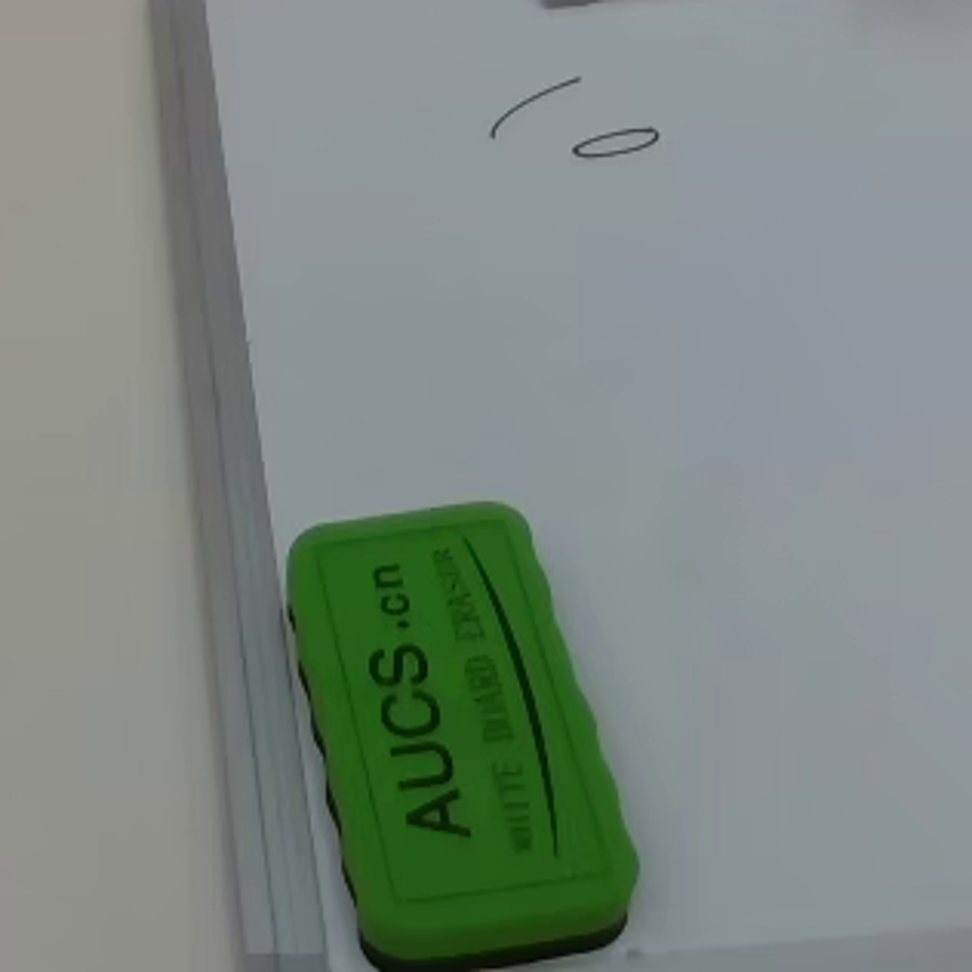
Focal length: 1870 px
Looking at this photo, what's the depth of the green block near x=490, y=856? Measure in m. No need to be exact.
Its depth is about 0.39 m.
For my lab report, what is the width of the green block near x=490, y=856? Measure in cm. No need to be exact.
That'd be about 6 cm.
